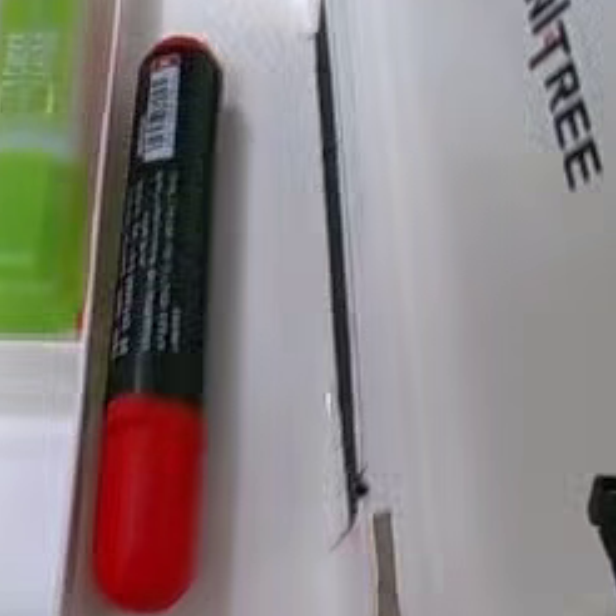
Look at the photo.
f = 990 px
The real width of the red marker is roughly 17 millimeters.
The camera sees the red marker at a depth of 163 millimeters.
